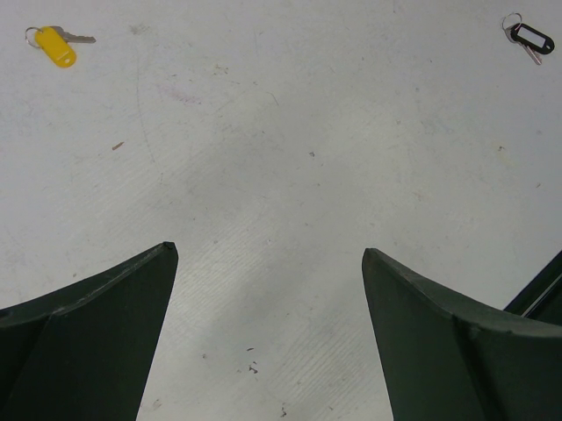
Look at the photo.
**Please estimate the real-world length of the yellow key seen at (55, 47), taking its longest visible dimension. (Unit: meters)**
0.048 meters

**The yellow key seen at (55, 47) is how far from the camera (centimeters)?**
34.1 centimeters

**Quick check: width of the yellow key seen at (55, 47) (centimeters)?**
2.2 centimeters

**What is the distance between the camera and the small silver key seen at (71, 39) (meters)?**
0.346 meters

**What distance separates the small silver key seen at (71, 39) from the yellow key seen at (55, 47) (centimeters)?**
1.8 centimeters

